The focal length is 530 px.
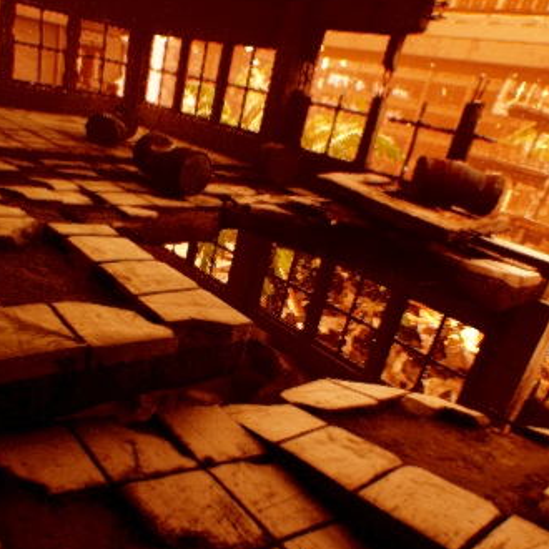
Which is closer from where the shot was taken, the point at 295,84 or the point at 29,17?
the point at 295,84

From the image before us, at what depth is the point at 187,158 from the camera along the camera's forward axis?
251 inches

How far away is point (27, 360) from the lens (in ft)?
7.42

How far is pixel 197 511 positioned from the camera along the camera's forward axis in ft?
7.65

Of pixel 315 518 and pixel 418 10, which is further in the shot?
pixel 418 10

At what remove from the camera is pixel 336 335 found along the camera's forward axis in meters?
26.0

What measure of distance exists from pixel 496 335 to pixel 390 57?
4.10 meters

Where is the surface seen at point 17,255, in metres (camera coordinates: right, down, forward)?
(-1.85, -0.13, 3.64)

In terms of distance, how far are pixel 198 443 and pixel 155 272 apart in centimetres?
130

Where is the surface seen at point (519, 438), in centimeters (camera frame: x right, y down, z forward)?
(165, 114, 382)

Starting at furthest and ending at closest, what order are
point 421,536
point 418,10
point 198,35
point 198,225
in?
1. point 198,35
2. point 418,10
3. point 198,225
4. point 421,536

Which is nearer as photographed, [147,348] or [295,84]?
[147,348]

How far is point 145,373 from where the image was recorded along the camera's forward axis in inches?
110

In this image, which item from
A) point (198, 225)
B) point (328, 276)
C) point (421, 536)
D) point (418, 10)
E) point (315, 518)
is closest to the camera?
point (421, 536)

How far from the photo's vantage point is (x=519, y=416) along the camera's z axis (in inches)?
276

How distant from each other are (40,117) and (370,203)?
7287 millimetres

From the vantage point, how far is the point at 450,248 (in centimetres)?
719

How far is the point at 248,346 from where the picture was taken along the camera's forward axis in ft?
25.7

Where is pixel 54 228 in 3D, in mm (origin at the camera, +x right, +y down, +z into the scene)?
(-1739, -351, 4021)

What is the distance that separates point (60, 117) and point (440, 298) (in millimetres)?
8304

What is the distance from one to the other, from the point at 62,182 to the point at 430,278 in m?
4.30

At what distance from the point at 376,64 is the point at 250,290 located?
2300 inches

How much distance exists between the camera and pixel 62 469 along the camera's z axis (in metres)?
2.24
